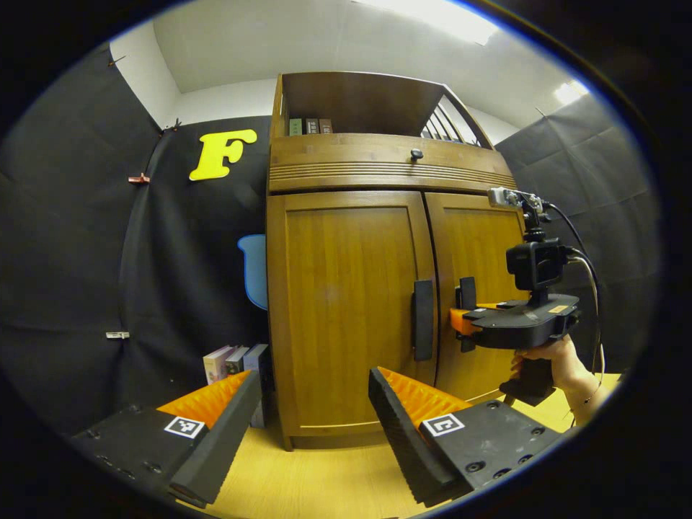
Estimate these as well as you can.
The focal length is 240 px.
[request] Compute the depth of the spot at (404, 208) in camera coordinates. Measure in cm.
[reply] Close to 39.5 cm.
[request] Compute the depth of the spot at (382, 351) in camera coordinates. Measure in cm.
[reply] Close to 35.9 cm.
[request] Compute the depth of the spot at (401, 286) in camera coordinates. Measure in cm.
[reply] Close to 37.7 cm.
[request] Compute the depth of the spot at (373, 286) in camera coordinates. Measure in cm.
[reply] Close to 37.2 cm.
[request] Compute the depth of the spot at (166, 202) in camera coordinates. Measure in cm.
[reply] Close to 69.8 cm.
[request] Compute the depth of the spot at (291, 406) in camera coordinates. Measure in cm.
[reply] Close to 32.5 cm.
